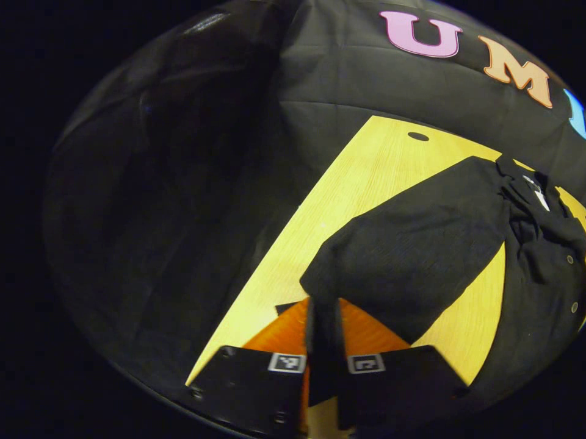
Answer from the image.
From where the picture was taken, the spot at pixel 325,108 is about 646 mm away.
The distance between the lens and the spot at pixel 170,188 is 327 mm.
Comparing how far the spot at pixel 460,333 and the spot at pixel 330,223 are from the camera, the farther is the spot at pixel 330,223.
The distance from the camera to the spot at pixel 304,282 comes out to 158 mm.
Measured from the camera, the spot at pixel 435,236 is 157 mm away.
